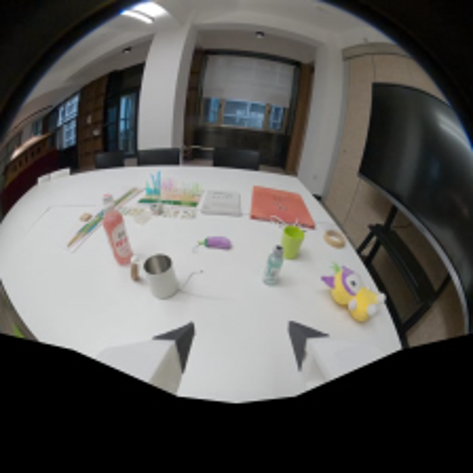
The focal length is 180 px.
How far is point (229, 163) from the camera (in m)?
1.78
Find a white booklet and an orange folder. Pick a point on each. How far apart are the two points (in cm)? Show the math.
White booklet: pixel (222, 201), depth ≈ 85.9 cm
Orange folder: pixel (281, 205), depth ≈ 89.7 cm
Gap in the image plane ≈ 29.2 cm
Depth gap = 89.7 − 85.9 = 3.8 cm
Distance = √(gap in the image plane² + depth gap²) = √(29.2² + 3.8²) = 29.4 cm
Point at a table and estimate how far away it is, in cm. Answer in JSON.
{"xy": [243, 307], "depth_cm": 43.3}
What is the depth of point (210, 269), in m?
0.53
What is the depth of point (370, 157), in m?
1.21
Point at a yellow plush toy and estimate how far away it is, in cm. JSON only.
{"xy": [351, 292], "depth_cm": 40.4}
